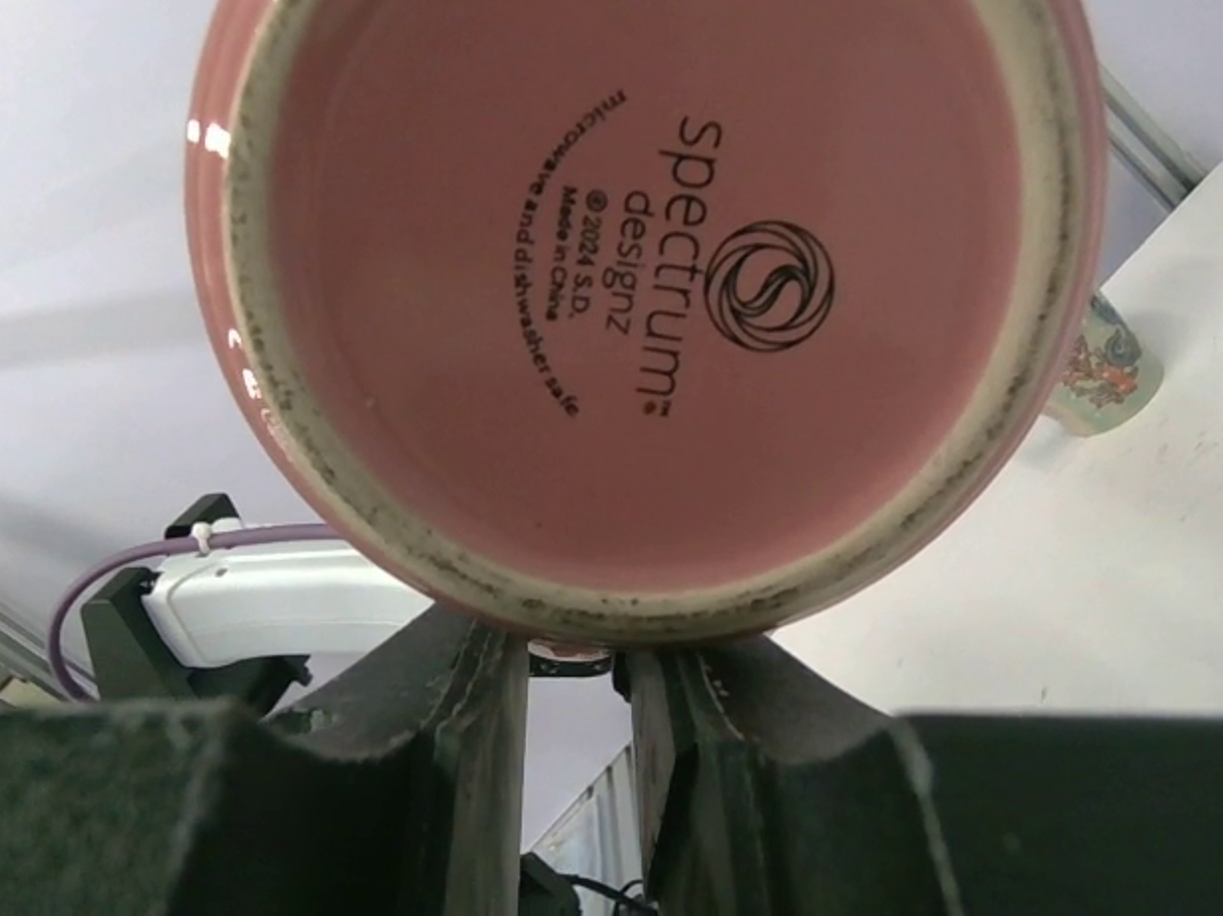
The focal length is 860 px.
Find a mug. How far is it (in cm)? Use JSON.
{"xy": [646, 220], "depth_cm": 9.0}
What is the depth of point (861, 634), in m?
0.67
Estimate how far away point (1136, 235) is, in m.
0.78
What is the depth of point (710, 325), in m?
0.09
